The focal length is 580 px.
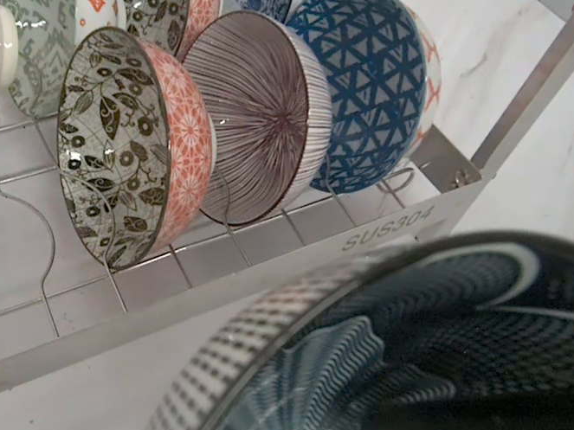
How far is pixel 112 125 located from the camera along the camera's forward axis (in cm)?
34.0

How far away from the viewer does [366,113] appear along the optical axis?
361mm

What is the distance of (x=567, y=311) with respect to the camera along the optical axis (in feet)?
0.44

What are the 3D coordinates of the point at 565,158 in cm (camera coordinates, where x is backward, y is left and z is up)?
(-54.9, -20.8, 4.2)

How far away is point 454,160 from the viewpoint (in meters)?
0.40

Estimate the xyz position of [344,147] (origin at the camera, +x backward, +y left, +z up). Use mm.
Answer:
(-374, -28, 38)

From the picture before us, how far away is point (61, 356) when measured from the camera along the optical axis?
0.860ft

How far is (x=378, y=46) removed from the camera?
0.35 m

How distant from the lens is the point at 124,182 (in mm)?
344

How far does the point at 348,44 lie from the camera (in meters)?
0.36

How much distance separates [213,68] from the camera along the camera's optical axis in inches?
14.21
